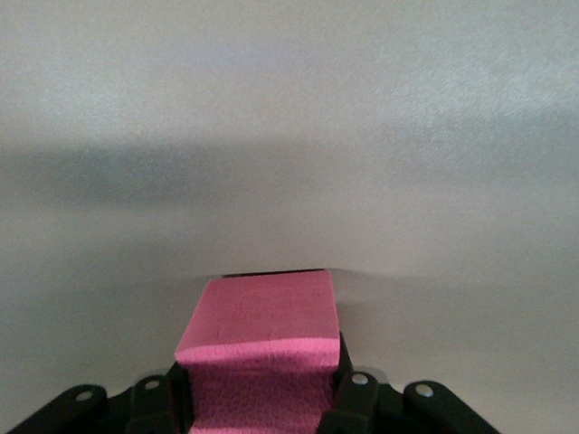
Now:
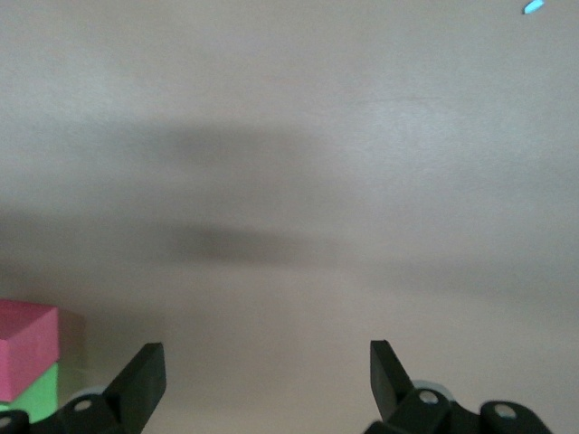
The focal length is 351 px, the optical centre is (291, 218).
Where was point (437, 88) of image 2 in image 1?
out of view
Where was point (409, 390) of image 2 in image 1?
on the gripper
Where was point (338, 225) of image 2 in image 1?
out of view
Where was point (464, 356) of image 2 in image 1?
out of view
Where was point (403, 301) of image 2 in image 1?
out of view
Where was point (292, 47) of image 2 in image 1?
out of view
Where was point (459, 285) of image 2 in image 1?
out of view
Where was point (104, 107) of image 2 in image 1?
out of view
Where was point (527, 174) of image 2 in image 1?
out of view
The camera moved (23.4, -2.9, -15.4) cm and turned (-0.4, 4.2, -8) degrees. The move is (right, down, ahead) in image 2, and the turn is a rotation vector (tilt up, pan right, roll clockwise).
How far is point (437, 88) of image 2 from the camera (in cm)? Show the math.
Match in image 1: out of view, so can't triangulate
Depth ≈ 27.8 cm
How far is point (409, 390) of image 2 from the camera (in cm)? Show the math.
Match in image 1: it moves with the camera, so can't triangulate
Depth ≈ 11.3 cm
